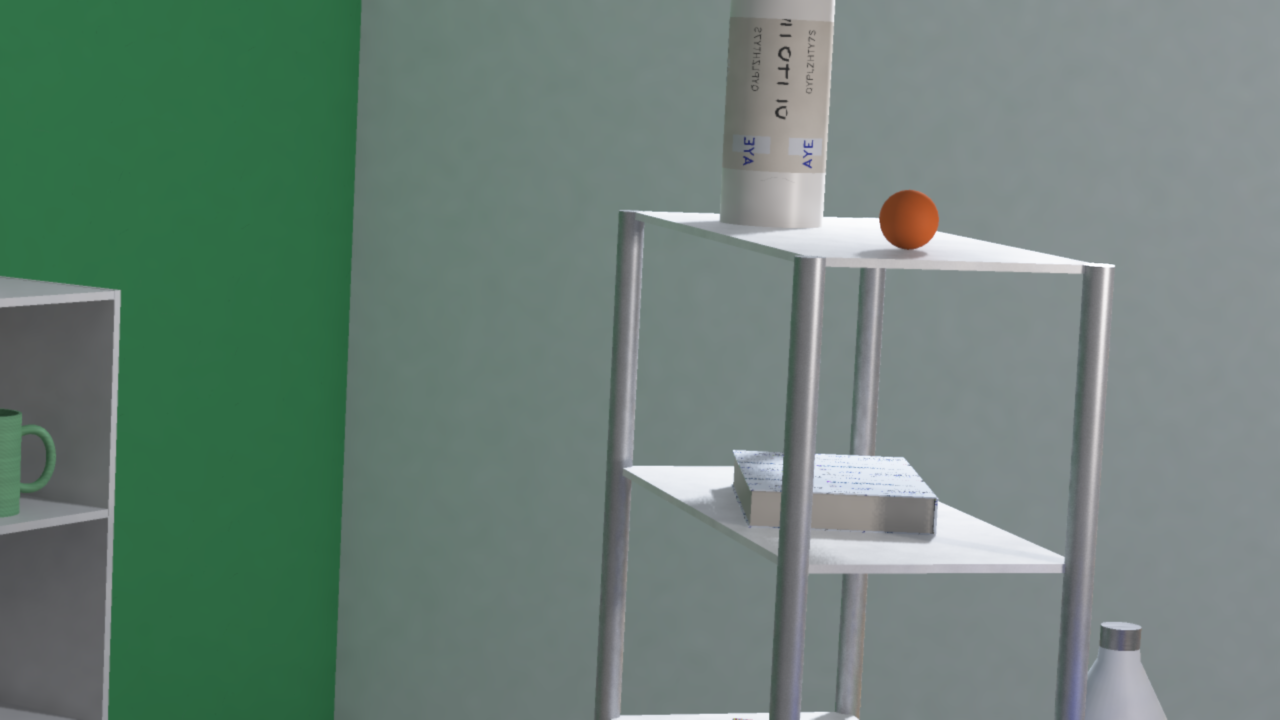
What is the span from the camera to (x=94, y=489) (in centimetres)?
308.6

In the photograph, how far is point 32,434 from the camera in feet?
10.26

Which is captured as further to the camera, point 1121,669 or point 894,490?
point 1121,669

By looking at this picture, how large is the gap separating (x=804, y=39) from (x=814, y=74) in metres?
0.03

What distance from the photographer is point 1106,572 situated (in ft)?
16.19

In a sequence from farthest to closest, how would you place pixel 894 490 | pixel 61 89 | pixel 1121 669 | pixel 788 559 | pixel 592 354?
pixel 592 354
pixel 61 89
pixel 1121 669
pixel 894 490
pixel 788 559

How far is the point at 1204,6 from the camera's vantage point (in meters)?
4.78

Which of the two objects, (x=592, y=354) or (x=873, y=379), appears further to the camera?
(x=592, y=354)

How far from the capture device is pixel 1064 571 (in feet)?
6.31

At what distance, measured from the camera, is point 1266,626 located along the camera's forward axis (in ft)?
15.72

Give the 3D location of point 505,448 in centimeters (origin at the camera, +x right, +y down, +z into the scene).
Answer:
(-25.6, 16.8, 558.4)

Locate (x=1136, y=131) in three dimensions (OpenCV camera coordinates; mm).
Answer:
(820, -377, 4855)

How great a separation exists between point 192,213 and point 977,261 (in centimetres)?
361.7

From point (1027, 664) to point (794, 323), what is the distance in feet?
10.74

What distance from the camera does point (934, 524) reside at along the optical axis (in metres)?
2.01

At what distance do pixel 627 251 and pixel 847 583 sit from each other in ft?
1.06

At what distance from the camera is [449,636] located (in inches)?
223.82
